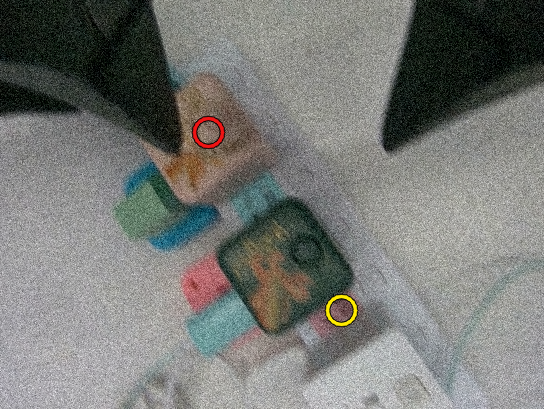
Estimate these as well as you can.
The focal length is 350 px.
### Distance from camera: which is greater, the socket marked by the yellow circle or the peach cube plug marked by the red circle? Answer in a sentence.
The more distant is the socket.

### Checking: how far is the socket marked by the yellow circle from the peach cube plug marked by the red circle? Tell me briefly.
Just about 14.9 cm.

